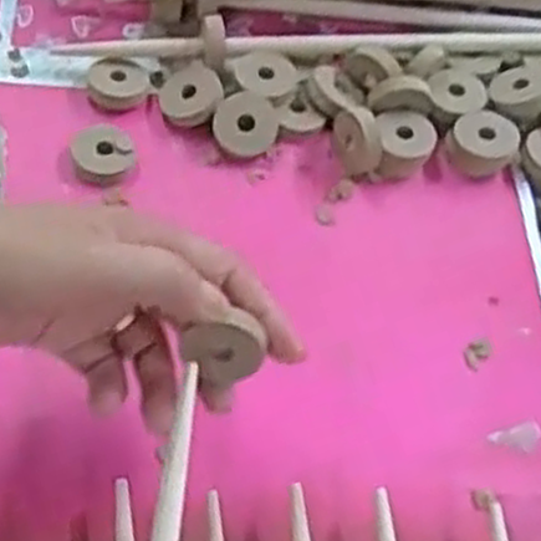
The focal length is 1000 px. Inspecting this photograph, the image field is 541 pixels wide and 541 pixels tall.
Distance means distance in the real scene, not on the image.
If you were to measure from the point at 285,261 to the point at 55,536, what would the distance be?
0.185 meters

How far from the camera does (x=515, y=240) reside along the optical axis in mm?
543

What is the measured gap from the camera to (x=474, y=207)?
0.552 metres

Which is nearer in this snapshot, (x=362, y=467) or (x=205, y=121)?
(x=362, y=467)

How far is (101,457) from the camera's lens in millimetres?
430

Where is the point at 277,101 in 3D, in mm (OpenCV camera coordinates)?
(4, -93, 556)

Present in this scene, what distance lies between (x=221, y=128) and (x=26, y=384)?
178mm

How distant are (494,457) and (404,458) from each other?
0.042 m

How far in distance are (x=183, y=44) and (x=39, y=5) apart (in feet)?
0.316

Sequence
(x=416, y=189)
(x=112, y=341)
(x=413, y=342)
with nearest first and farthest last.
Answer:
(x=112, y=341)
(x=413, y=342)
(x=416, y=189)

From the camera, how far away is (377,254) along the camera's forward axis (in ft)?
1.737

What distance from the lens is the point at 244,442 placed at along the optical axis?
43.6 centimetres

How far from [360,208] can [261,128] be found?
0.224 feet

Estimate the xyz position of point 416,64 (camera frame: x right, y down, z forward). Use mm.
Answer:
(80, -115, 570)

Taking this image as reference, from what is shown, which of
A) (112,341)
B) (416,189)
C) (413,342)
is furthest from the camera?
(416,189)

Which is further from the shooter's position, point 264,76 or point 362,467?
point 264,76

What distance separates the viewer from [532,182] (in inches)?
22.19

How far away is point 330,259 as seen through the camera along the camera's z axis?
0.523m

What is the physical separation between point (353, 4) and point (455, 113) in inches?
3.64

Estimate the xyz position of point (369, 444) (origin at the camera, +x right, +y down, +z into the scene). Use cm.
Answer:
(4.5, 8.1, 46.8)

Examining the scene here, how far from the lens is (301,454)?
45.1cm

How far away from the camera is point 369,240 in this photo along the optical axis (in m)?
0.533
